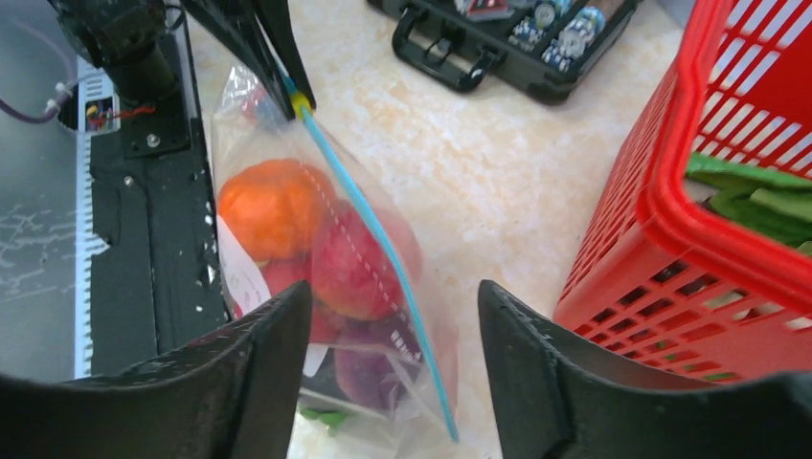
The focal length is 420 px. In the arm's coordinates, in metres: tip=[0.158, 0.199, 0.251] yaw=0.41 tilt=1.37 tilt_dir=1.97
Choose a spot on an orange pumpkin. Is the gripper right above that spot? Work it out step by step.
Orange pumpkin: at (278, 195)
Where the gripper would land: (383, 363)
Gap right in the image ≈ -0.071 m
Gap up in the image ≈ 0.093 m
Image right, in the arm's axes = (cos(yaw), sin(yaw)) = (cos(0.41), sin(0.41)) = (0.917, 0.399)
Image up, in the arm's axes = (-sin(yaw), cos(yaw)) = (-0.399, 0.917)
Move = gap right · image right + gap up · image up = -0.071 · (0.917, 0.399) + 0.093 · (-0.399, 0.917) = (-0.102, 0.057) m
Goal = tip + move = (0.158, 0.199) + (-0.102, 0.057) = (0.056, 0.256) m
Distance to move = √((-0.102)² + 0.057²) = 0.117 m
Lined up (within 0.02 m)? 0.117 ≥ 0.02, so no
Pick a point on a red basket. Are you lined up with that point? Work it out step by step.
Red basket: at (686, 295)
Where the gripper would land: (383, 363)
Gap right in the image ≈ 0.170 m
Gap up in the image ≈ 0.027 m
Image right, in the arm's axes = (cos(yaw), sin(yaw)) = (cos(0.41), sin(0.41)) = (0.917, 0.399)
Image up, in the arm's axes = (-sin(yaw), cos(yaw)) = (-0.399, 0.917)
Move = gap right · image right + gap up · image up = 0.170 · (0.917, 0.399) + 0.027 · (-0.399, 0.917) = (0.145, 0.093) m
Goal = tip + move = (0.158, 0.199) + (0.145, 0.093) = (0.303, 0.292) m
Distance to move = √(0.145² + 0.093²) = 0.172 m
Lined up (within 0.02 m)? 0.172 ≥ 0.02, so no
